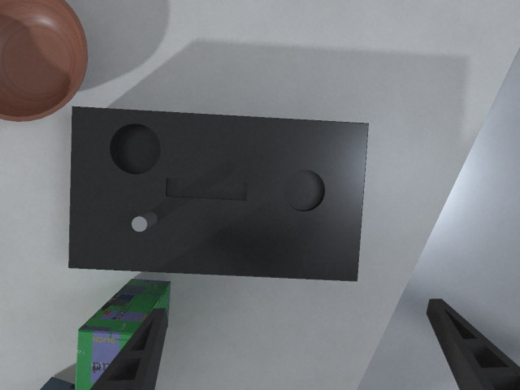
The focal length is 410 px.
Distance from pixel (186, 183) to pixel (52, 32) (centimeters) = 13.8 cm
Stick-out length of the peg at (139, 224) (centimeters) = 2.5 cm
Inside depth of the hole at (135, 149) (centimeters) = 1.5 cm
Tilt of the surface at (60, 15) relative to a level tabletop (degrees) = 57°
